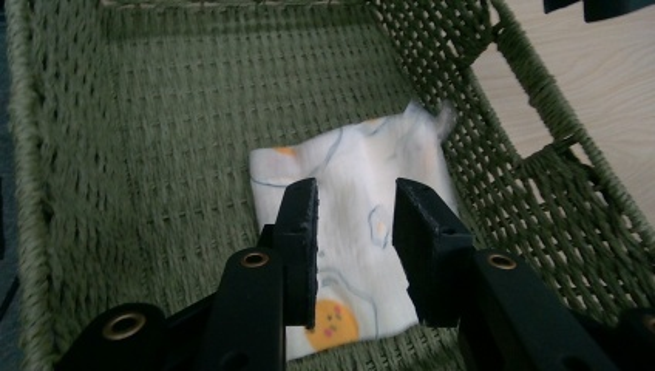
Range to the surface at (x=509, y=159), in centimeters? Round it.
24

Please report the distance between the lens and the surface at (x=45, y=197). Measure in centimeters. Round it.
11

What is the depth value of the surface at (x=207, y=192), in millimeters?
242

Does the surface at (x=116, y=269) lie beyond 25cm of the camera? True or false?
False.

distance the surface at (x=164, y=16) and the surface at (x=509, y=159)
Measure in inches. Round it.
12

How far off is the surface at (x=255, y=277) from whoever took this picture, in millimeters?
67

